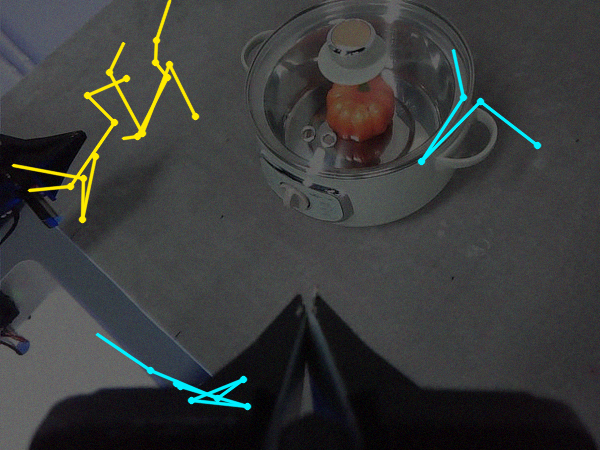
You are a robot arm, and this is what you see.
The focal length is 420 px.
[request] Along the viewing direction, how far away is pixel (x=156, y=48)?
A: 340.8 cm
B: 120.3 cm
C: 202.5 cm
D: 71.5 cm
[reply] D: 71.5 cm
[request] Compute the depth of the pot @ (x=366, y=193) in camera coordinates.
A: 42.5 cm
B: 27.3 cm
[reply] A: 42.5 cm
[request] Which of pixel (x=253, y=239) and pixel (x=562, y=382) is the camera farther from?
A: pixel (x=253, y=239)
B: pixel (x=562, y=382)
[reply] A: pixel (x=253, y=239)
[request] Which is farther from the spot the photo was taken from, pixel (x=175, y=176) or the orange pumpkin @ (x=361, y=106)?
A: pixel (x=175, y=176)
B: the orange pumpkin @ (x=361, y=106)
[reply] A: pixel (x=175, y=176)
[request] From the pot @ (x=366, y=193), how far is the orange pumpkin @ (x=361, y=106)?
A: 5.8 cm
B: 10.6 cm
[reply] B: 10.6 cm
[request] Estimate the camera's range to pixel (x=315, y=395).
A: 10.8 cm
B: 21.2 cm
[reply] A: 10.8 cm
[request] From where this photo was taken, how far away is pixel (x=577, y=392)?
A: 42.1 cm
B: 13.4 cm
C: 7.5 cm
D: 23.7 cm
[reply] A: 42.1 cm
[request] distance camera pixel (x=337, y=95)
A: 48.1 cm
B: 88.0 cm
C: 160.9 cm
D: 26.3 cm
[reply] A: 48.1 cm
